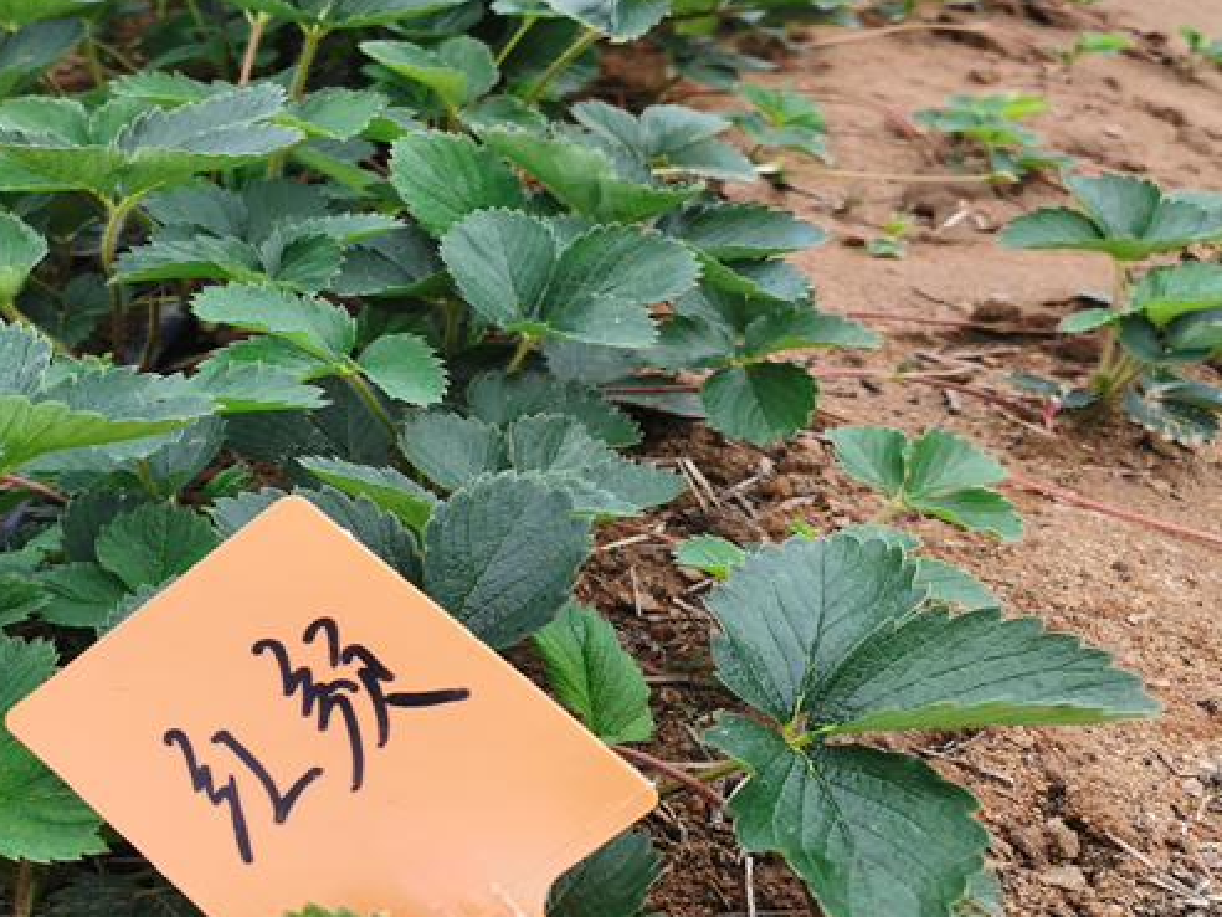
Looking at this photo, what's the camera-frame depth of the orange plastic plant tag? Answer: 12.1 inches
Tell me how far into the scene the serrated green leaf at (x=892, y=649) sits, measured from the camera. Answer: 12.2 inches
